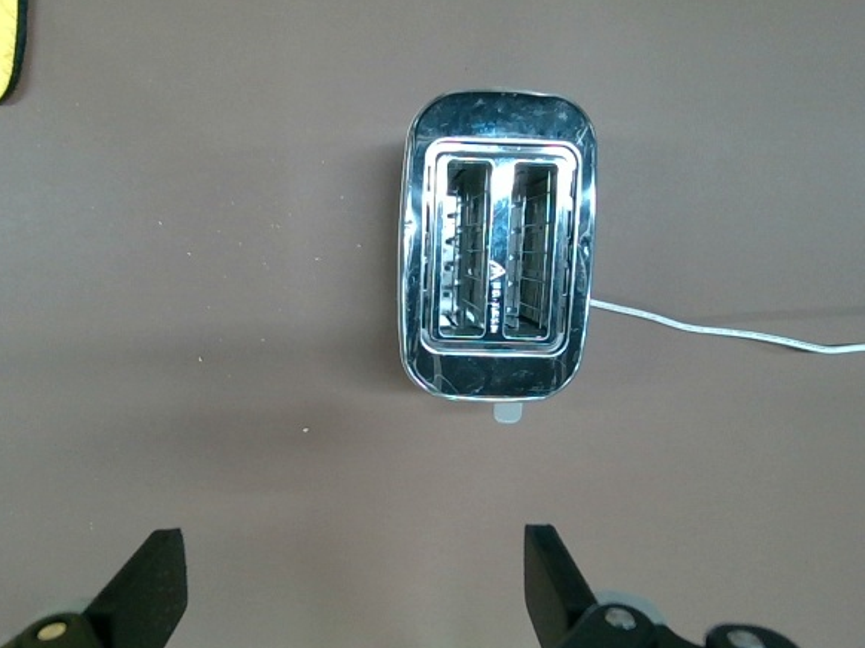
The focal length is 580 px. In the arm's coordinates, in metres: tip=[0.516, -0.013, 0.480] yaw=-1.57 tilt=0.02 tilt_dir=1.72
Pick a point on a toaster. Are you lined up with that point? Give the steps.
Toaster: at (495, 265)
Spot straight below the gripper: (388, 329)
Error right in the picture ~ 0.091 m
Error up in the picture ~ 0.072 m
Picture right, in the arm's axes = (cos(yaw), sin(yaw)) = (cos(-1.57), sin(-1.57)) = (0.001, -1.000)
Picture up, in the arm's axes = (-sin(yaw), cos(yaw)) = (1.000, 0.001)
Move = error right * picture right + error up * picture up = 0.091 * (0.001, -1.000) + 0.072 * (1.000, 0.001) = (0.072, -0.091) m
Target = tip + move = (0.516, -0.013) + (0.072, -0.091) = (0.588, -0.104) m
Length of the move = sqrt(0.072**2 + (-0.091)**2) = 0.116 m
Lined up (within 0.02 m)? 0.116 >= 0.02, so no
